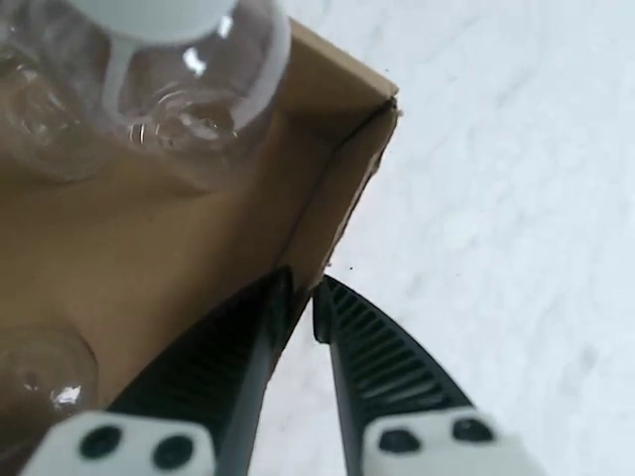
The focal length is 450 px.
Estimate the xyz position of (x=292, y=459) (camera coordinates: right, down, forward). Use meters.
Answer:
(-0.013, 0.081, 0.164)

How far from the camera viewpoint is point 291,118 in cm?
16.8

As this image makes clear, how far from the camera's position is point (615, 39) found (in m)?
0.211

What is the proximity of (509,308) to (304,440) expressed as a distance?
0.099 meters

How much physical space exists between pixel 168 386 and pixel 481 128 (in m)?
0.160

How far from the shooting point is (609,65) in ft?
0.686

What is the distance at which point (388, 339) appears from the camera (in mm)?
107

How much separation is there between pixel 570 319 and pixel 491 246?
49mm

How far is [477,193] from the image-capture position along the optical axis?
0.188 meters

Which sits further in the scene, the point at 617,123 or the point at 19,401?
the point at 617,123

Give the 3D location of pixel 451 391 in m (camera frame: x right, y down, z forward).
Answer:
(0.025, 0.031, 0.091)

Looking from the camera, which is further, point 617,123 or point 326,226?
point 617,123

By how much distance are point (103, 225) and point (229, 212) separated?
0.044m

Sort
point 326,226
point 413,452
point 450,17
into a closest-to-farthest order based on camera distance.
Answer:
point 413,452 → point 326,226 → point 450,17

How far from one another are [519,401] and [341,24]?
0.170m

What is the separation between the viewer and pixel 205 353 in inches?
3.98

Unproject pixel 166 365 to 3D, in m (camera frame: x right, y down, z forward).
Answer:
(-0.034, 0.027, 0.096)

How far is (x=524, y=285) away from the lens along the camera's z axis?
19.1 cm

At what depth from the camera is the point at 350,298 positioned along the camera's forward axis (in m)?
0.124

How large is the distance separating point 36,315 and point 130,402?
0.092m

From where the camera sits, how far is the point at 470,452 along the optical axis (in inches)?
2.91

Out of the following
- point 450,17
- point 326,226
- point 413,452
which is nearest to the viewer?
point 413,452
